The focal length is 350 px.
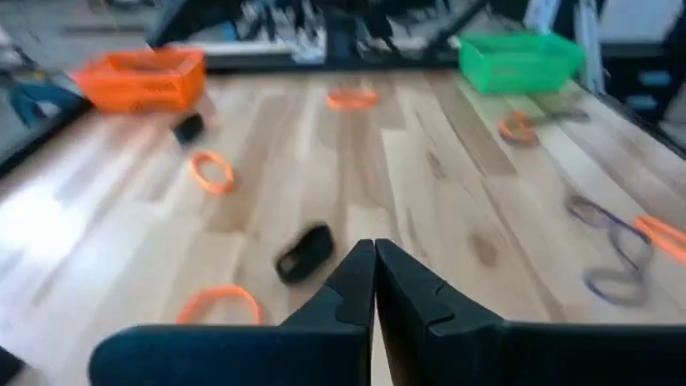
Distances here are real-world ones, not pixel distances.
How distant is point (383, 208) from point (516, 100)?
309mm

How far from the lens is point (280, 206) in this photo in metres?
0.323

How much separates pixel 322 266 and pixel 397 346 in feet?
0.625

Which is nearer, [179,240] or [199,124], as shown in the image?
[179,240]

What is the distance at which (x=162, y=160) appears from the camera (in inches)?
15.33

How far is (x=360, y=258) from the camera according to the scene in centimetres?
8.8

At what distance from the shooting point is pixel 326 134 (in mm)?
428

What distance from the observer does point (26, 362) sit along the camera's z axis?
0.212 metres

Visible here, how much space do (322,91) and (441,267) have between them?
358 mm

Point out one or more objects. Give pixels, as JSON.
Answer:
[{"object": "black band", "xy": [306, 250]}, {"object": "orange band", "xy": [220, 306]}]

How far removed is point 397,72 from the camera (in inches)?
23.09

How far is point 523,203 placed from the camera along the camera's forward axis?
1.047 ft

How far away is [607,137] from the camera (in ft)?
1.332

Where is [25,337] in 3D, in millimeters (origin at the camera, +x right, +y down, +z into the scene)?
(-210, 93, 226)

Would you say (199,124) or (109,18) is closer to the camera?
(199,124)

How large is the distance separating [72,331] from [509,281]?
0.993 feet

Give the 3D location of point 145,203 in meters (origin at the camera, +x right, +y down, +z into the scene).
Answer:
(-0.192, 0.007, 0.332)

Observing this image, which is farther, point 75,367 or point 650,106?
point 650,106
